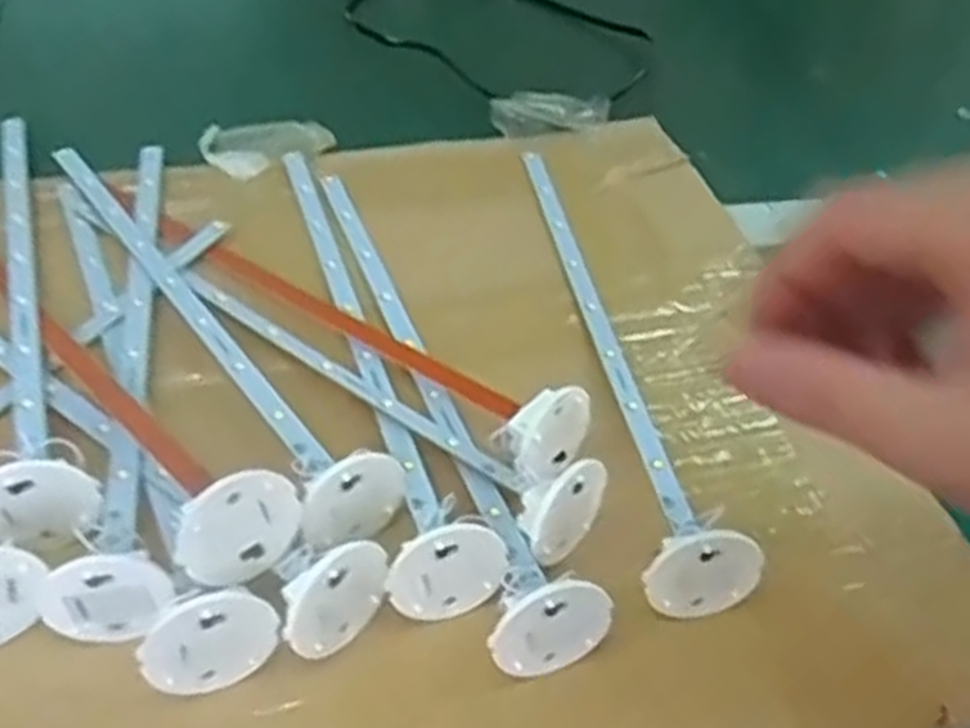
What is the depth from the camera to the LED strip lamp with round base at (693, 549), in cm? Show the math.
Opposite edges: (523, 154), (762, 579)
Physical span parallel to the image plane ~ 20.4 cm
Apparent span = sqrt((762 - 523)**2 + (579 - 154)**2) = 488 px
Focal length ~ 1000 px
Distance = focal length * physical span / apparent span = 1000 * 20.4 / 488 = 41.8 cm
